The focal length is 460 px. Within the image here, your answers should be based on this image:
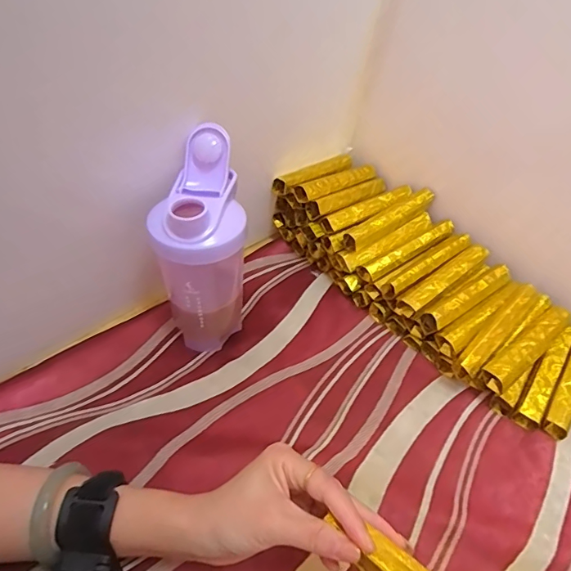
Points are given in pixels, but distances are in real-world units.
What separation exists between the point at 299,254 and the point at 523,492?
35.5cm

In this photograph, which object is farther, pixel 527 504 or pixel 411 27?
pixel 411 27

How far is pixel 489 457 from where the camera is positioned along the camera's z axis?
419mm

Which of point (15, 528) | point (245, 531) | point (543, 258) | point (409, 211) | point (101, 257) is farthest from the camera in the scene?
point (543, 258)

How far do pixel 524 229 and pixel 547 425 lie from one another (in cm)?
30.3

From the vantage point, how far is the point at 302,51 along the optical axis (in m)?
0.493

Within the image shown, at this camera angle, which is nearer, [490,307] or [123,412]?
[123,412]

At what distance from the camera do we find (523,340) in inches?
18.19

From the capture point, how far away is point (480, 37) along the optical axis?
0.530 metres

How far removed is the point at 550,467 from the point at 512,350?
10.8cm

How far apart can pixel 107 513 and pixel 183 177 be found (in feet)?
0.905

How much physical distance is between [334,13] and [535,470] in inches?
19.24

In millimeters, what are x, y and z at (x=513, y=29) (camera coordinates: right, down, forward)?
(258, -290, 521)

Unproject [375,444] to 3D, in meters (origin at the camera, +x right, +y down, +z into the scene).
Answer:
(0.082, 0.146, 0.421)

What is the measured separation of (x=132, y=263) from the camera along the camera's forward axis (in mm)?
502

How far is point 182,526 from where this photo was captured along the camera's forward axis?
29.0 centimetres

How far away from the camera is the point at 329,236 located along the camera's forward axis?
21.52 inches

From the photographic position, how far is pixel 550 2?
0.496 m

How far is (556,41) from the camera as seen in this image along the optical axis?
521 mm

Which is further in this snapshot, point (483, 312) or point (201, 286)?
point (483, 312)

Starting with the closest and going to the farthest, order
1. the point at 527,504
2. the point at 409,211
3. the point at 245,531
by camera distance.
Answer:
the point at 245,531 → the point at 527,504 → the point at 409,211

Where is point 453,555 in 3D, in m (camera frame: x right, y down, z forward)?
(0.131, 0.211, 0.358)

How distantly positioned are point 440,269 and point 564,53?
0.949 ft
